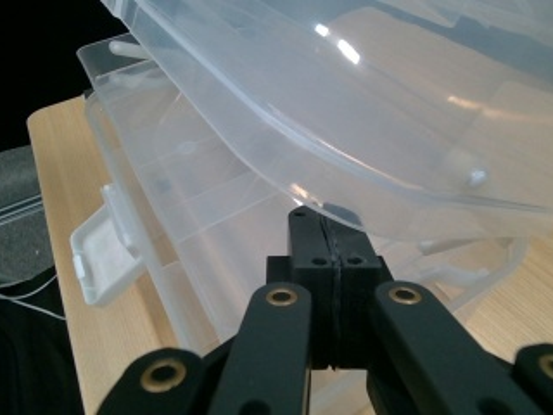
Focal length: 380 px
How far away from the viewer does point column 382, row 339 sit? 6.6 cm
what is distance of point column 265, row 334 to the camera 6.0 cm
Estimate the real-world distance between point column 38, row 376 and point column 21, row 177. 139.9 cm
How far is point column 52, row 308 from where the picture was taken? 39.8 cm
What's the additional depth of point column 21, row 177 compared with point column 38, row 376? 113.9 cm
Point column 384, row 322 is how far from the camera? 6.5 cm
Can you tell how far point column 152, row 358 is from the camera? 5.7 cm
